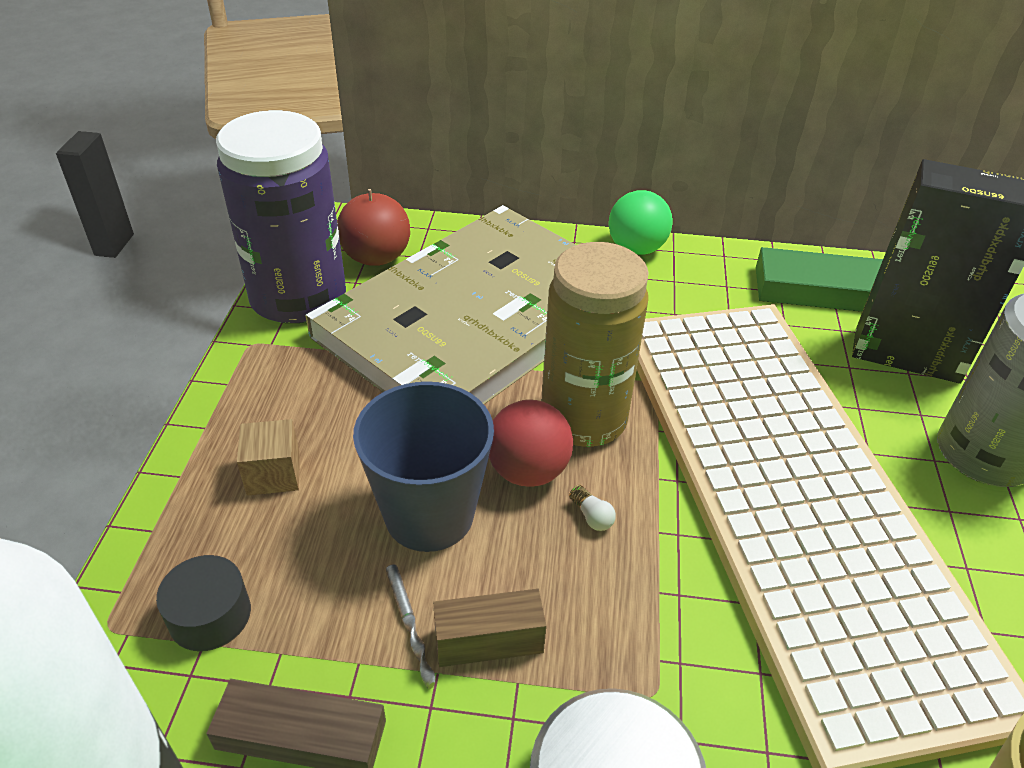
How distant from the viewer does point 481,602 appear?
0.479 meters

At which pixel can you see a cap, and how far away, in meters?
(204, 602), 0.478 meters

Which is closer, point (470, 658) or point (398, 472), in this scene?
point (470, 658)

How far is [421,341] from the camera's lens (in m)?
0.644

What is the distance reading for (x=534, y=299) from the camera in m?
0.683

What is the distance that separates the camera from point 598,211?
1.029m

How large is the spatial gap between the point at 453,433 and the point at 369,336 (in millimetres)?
139

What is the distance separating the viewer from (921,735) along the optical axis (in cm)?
44.8

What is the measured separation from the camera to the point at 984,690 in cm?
46.6

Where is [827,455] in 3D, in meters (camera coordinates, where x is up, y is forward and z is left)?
(-0.048, 0.582, -0.212)

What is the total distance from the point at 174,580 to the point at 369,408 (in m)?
0.145

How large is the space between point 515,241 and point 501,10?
295 mm

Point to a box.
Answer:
[815,278]

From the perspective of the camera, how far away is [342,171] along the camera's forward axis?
2113 mm

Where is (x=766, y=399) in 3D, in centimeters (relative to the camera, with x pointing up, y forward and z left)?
(-1.1, 61.9, -18.2)

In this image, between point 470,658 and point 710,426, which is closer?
point 470,658

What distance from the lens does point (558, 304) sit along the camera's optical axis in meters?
0.531

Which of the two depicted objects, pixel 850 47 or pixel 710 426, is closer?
pixel 710 426

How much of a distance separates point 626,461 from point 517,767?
22.1 centimetres
